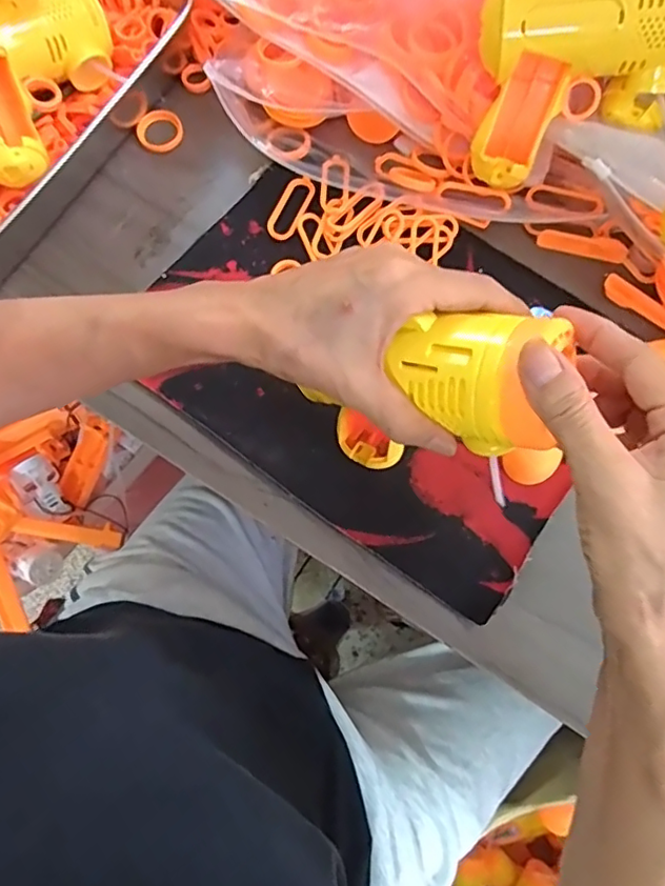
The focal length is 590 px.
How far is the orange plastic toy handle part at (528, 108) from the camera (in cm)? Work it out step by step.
Edge pixels: (551, 57), (499, 157)
Physical size ≈ 7.4 cm
Apparent size = √((551 − 499)² + (157 − 57)²) = 113 px
Depth = focal length × physical size ÷ apparent size = 590 × 7.4 ÷ 113 = 38.6 cm
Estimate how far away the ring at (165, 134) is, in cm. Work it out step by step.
Edge pixels: (134, 131), (183, 131)
Physical size ≈ 3.9 cm
Apparent size = 183 − 134 = 49 px
Depth = focal length × physical size ÷ apparent size = 590 × 3.9 ÷ 49 = 47.0 cm
